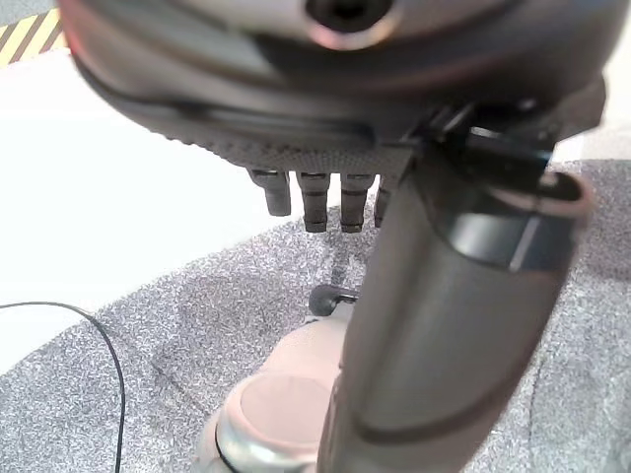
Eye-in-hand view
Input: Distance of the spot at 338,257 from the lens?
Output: around 52.2 cm
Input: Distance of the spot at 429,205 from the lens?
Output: around 6.2 cm
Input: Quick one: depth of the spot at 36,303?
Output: around 50.9 cm
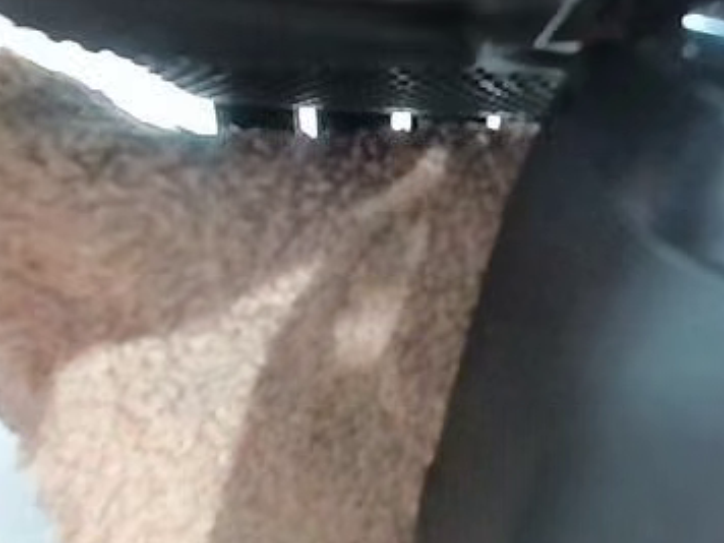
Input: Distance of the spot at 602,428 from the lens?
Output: around 6.3 cm
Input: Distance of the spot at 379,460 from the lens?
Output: around 8.4 cm
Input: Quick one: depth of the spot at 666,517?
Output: around 6.4 cm
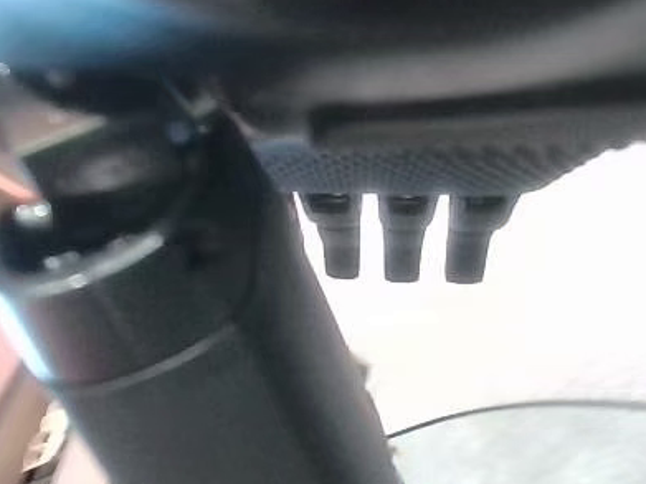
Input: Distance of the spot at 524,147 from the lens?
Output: around 6.2 cm
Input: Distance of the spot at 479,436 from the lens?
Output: around 69.1 cm
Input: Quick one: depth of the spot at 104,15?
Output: around 5.2 cm
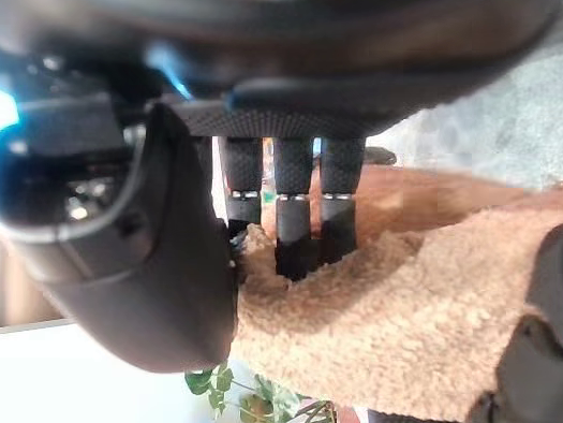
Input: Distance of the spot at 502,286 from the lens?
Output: around 8.2 cm
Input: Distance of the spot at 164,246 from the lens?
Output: around 6.5 cm
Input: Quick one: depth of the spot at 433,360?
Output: around 9.3 cm
